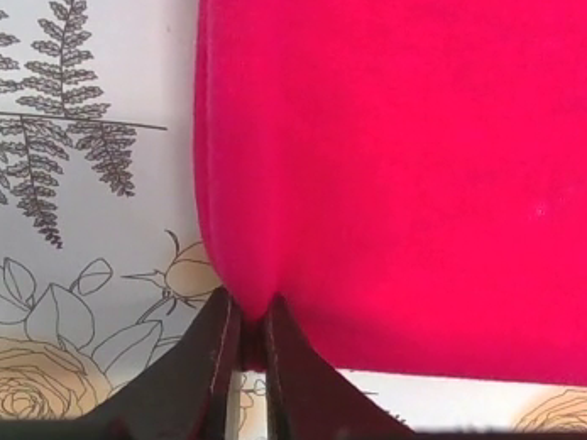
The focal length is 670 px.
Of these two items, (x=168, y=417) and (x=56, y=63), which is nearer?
(x=168, y=417)

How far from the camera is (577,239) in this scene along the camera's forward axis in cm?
15.1

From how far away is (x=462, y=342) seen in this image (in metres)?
0.159

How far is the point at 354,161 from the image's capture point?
136 mm

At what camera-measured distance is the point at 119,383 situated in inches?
6.13

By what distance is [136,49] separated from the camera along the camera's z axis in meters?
0.123

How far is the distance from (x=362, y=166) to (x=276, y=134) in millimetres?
19

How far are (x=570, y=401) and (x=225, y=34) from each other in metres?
0.134

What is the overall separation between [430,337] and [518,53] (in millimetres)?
66

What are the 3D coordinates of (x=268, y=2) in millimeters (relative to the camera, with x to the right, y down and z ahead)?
(-5, -39, 120)

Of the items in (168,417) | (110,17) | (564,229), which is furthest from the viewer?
(564,229)

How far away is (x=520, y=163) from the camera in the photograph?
140 mm

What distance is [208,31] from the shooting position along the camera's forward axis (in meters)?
0.121

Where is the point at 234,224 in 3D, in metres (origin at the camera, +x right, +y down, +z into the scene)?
(-0.012, 0.001, 0.137)

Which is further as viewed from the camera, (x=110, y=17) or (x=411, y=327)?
(x=411, y=327)

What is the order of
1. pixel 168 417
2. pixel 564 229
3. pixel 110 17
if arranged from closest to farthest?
pixel 168 417 → pixel 110 17 → pixel 564 229

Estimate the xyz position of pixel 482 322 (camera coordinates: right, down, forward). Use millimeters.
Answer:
(44, 24, 157)

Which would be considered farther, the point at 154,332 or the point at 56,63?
the point at 154,332

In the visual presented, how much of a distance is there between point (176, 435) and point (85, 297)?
80 millimetres

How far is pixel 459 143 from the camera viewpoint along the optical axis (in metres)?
0.137

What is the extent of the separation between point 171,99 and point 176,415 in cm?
6.8

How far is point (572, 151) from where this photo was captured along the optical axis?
14.1 cm
